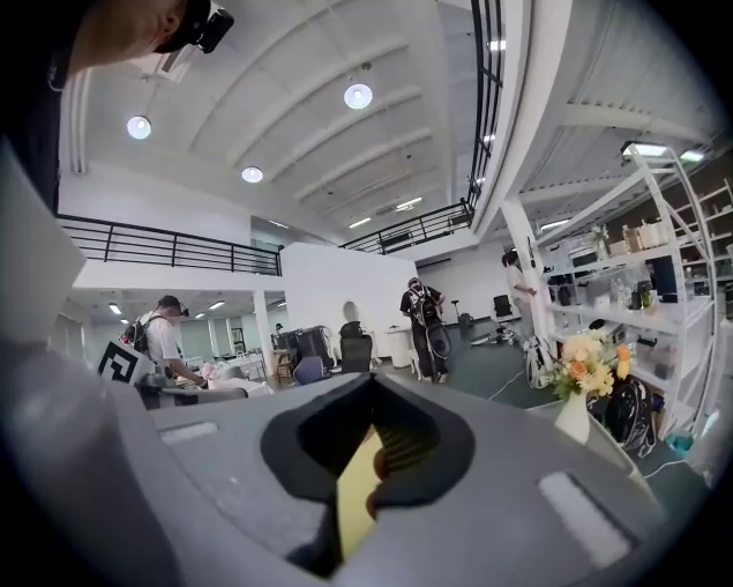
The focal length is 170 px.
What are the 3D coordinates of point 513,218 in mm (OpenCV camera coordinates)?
(2176, -1099, 2007)

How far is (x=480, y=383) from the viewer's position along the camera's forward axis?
74.68 inches

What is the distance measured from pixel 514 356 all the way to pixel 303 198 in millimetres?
7757

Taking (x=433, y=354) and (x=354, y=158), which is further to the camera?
(x=354, y=158)

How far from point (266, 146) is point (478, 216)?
5990 millimetres

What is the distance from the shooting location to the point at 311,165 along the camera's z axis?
494.3 cm

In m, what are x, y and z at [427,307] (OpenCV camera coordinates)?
(0.847, 0.202, 2.339)

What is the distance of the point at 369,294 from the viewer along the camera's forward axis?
389.3 centimetres

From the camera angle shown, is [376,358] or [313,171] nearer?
[376,358]

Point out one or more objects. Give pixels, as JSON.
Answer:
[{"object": "flower", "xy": [581, 369]}]

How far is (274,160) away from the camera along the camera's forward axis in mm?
4294

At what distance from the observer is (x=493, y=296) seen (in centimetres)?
483.5

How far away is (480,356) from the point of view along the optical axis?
8.782 feet

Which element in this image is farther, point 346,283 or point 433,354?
point 346,283

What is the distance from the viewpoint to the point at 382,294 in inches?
148.70

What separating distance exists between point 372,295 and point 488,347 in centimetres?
266.1

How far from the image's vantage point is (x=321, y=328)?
3.976m

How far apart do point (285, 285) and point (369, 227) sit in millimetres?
5116
